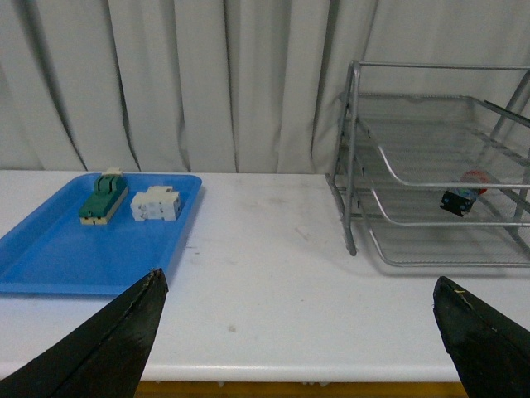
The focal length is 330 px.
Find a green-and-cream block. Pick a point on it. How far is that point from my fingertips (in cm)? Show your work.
Where the fingertips would meet: pixel (293, 273), depth ≈ 10.2 cm
Green-and-cream block: pixel (103, 197), depth ≈ 60.7 cm
Ahead = object depth - fingertip depth = 60.7 - 10.2 = 50.5 cm
Right of the fingertips ≈ -30.7 cm
Down from the fingertips ≈ -3.2 cm
Straight-line distance = sqrt(ahead^2 + right^2 + down^2) = sqrt(50.5^2 + (-30.7)^2 + (-3.2)^2) = 59.2 cm
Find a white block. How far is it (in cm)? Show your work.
Position in the image: (156, 204)
Opposite edges: (131, 203), (180, 203)
Size in pixels = 180 - 131 = 49 px
True size ≈ 8.4 cm
Distance from the camera = focal length * true size / size in pixels = 330 * 8.4 / 49 = 56.6 cm
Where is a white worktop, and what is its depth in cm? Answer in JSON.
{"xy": [265, 274], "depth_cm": 48.5}
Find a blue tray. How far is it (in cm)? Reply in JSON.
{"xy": [50, 249], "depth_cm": 52.9}
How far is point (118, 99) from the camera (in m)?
0.666
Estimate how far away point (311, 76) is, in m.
0.629
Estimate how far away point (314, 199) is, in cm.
67.6
